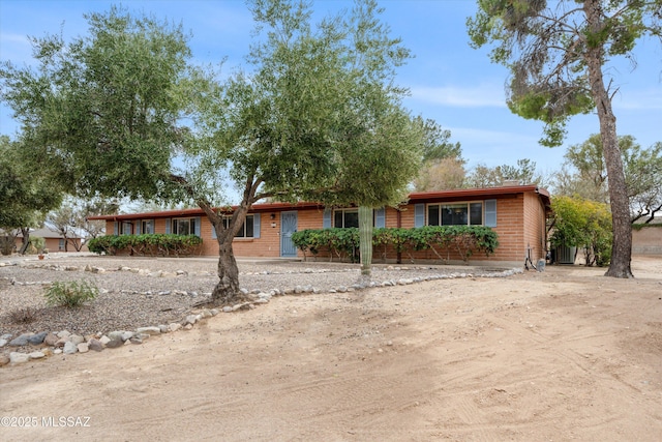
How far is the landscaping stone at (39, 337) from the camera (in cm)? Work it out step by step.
Opposite edges: (29, 343), (48, 333)
Real size ≈ 24.5 cm
Size in pixels = √((48 − 29)² + (343 − 333)²) = 21 px
Focal length ≈ 420 px
Distance = focal length × real size ÷ size in pixels = 420 × 24.5 ÷ 21 = 490.0 cm
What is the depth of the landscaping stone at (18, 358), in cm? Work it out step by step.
Opposite edges: (9, 357), (30, 358)
Real size ≈ 21.3 cm
Size in pixels = √((30 − 9)² + (358 − 357)²) = 21 px
Distance = focal length × real size ÷ size in pixels = 420 × 21.3 ÷ 21 = 426.0 cm
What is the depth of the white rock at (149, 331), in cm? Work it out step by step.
Opposite edges: (136, 330), (160, 330)
Real size ≈ 29.7 cm
Size in pixels = 160 − 136 = 24 px
Distance = focal length × real size ÷ size in pixels = 420 × 29.7 ÷ 24 = 519.8 cm
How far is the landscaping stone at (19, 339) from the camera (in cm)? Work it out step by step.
Opposite edges: (9, 344), (33, 334)
Real size ≈ 30.3 cm
Size in pixels = √((33 − 9)² + (344 − 334)²) = 26 px
Distance = focal length × real size ÷ size in pixels = 420 × 30.3 ÷ 26 = 489.5 cm
